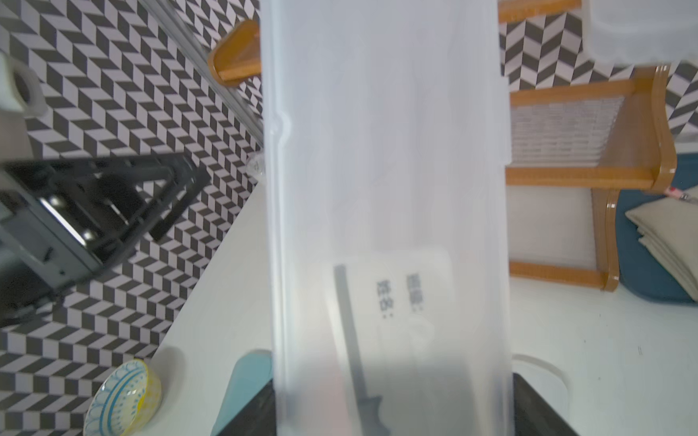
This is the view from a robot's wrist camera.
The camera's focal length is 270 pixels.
The little yellow bowl located at (121,404) sits 50 centimeters from the camera.
The camera sees the spot at (167,24) at a depth of 60 centimeters.
The Euclidean distance from the little yellow bowl located at (121,404) to the spot at (167,24) measures 69 centimeters.
The z-distance from the camera to the spot at (320,217) is 8 centimeters.
Measured from the camera, the spot at (152,431) is 46 centimeters away.
Between the spot at (557,105) and the spot at (442,78), the one more in the foreground is the spot at (442,78).
Between the spot at (647,365) and the spot at (274,64), the greater distance from the camera belongs to the spot at (647,365).
